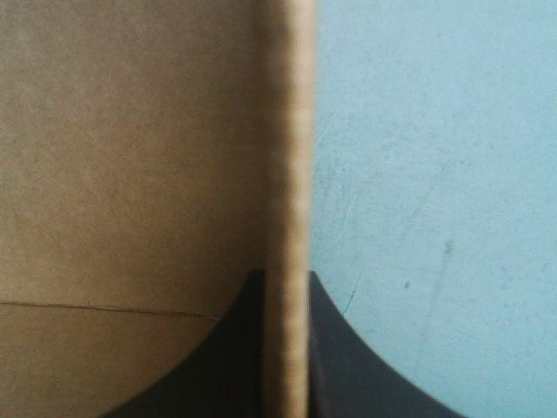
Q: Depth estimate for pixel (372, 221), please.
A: Maybe 29.2 centimetres.
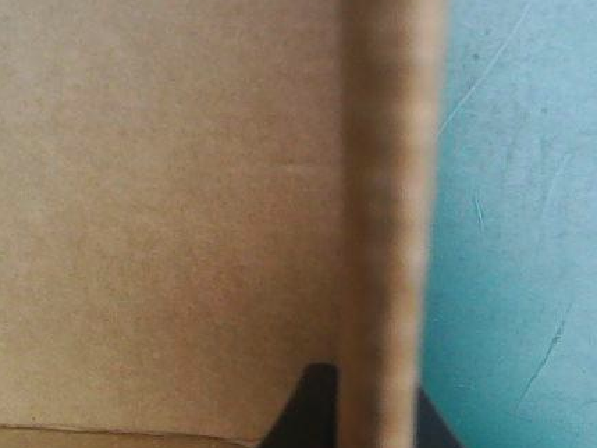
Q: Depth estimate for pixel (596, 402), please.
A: Maybe 24.2 centimetres.
